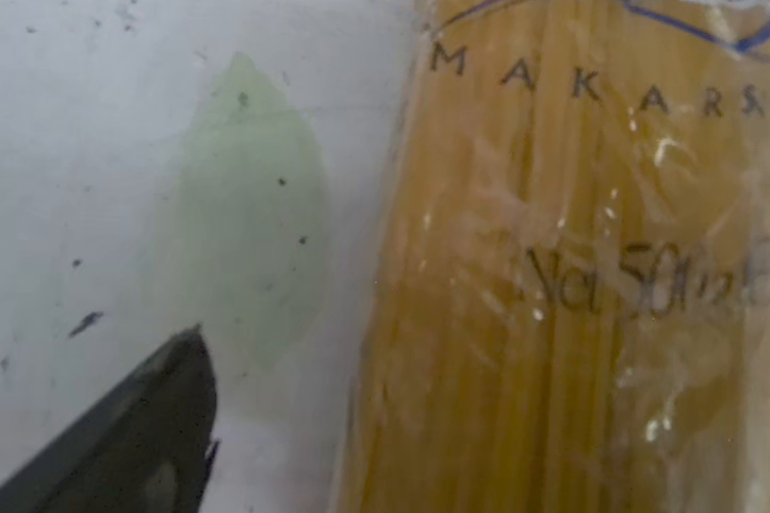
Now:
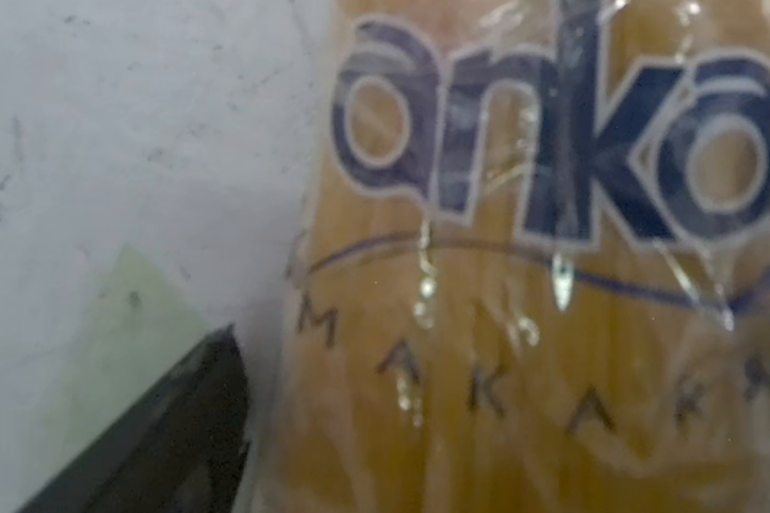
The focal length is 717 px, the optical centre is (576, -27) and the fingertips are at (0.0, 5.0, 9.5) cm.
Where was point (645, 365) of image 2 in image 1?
[687, 77]
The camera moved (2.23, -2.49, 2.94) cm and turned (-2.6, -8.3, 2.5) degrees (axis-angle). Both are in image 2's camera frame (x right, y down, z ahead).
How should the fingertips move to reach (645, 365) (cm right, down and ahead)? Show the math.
In image 1: (687, 77)
Lens distortion: small
Without the rotation = (687, 77) rotated by (2.6, 8.3, -2.5) degrees = (800, 40)
Parallax in y = 40 - 365 = -325 px
Pixels from centre = 40 - (-27) = 67 px
Depth = (focal length × move down - pixels from centre × move ahead) / parallax = (717 × (-2.49) - 67 × 2.94) / (-325) = (-1785.33 - 196.98) / (-325) = -1982.31 / (-325) = 6.1 cm
Right of the camera ≈ 0.6 cm
Down from the camera ≈ 3.1 cm
Offset = (right, down, depth) - fingertips = (0.6, 3.1, 6.1) - (0.0, 5.0, 9.5) = (0.6, -1.9, -3.4) cm
Between the fingers? no
